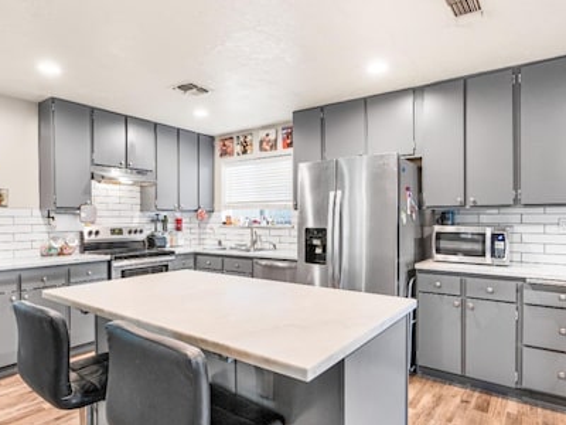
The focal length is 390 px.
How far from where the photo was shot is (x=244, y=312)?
1495mm

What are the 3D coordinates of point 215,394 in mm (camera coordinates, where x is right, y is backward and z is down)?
(-250, -1428, 669)

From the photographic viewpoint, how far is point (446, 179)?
3377 millimetres

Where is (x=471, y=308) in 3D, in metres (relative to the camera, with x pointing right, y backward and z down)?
(1.43, -3.00, 0.72)

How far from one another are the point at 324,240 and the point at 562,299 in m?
1.76

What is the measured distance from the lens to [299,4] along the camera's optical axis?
7.14 ft

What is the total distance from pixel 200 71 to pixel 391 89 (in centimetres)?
175

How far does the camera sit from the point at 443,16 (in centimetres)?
232

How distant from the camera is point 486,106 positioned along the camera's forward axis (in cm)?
320

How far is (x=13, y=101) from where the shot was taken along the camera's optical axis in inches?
147

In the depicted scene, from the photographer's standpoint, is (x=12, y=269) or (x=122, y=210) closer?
(x=12, y=269)

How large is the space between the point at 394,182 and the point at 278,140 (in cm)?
205

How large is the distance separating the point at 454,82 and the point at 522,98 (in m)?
0.53

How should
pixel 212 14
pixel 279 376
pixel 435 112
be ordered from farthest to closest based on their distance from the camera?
1. pixel 435 112
2. pixel 212 14
3. pixel 279 376

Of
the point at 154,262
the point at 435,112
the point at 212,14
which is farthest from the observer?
the point at 154,262

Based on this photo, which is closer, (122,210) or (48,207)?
(48,207)

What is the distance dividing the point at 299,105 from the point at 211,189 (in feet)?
6.40

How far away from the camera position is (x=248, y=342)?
3.71 ft

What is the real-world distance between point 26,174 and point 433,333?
4.06m

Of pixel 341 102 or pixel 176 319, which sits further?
pixel 341 102

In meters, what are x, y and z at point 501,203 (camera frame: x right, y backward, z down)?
(1.74, -3.15, -0.07)

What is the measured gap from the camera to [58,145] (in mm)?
3769

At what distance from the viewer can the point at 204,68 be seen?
307 centimetres
